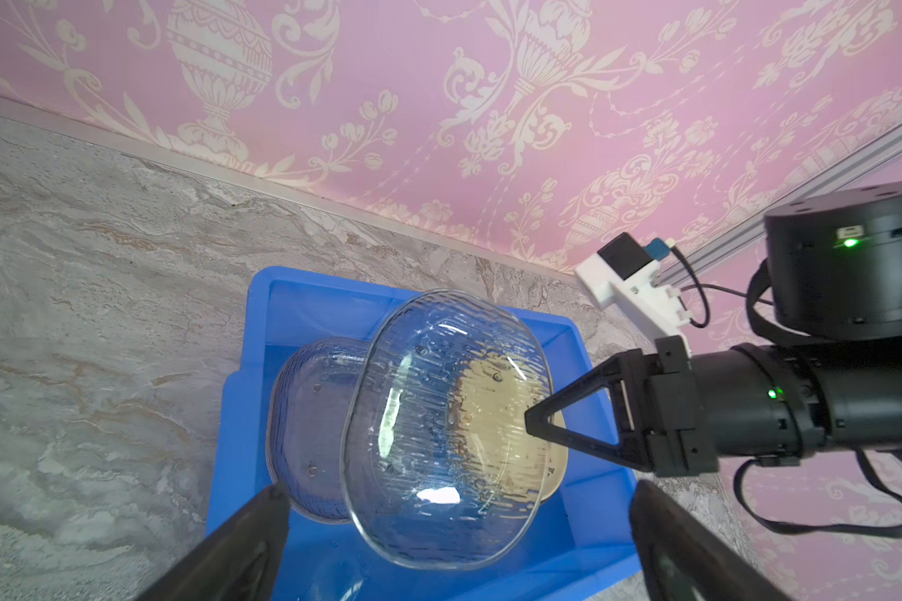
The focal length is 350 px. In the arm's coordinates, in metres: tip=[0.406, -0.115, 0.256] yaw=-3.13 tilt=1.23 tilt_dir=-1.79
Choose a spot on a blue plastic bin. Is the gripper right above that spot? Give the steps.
Blue plastic bin: pixel (395, 593)
Where the gripper would land: (272, 568)
Gap right in the image ≈ 0.095 m
Gap up in the image ≈ -0.012 m
Image right, in the arm's axes = (cos(yaw), sin(yaw)) = (cos(-3.13), sin(-3.13)) = (-1.000, -0.012)
Image up, in the arm's axes = (-sin(yaw), cos(yaw)) = (0.012, -1.000)
Move = gap right * image right + gap up * image up = 0.095 * (-1.000, -0.012) + (-0.012) * (0.012, -1.000) = (-0.095, 0.011) m
Goal = tip + move = (0.406, -0.115) + (-0.095, 0.011) = (0.311, -0.104) m
Length of the move = sqrt((-0.095)^2 + 0.011^2) = 0.096 m
Lined up (within 0.02 m)? 0.096 >= 0.02, so no
